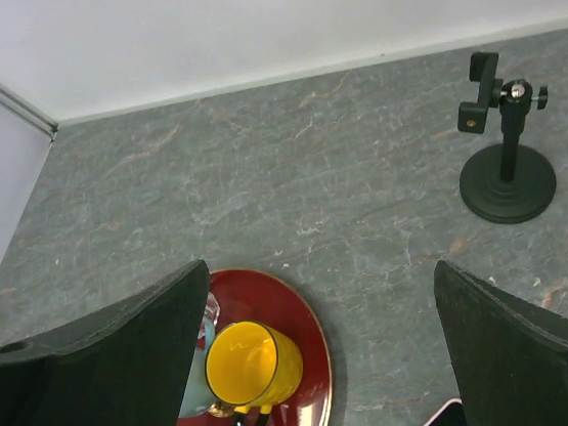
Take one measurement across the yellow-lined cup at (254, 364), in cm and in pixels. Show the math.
True size ≈ 9.5 cm
Edge pixels: (215, 395), (288, 338)
Size in pixels = √((288 − 215)² + (395 − 338)²) = 93 px
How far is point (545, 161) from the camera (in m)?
0.49
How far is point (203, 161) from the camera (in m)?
0.70
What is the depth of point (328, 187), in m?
0.60
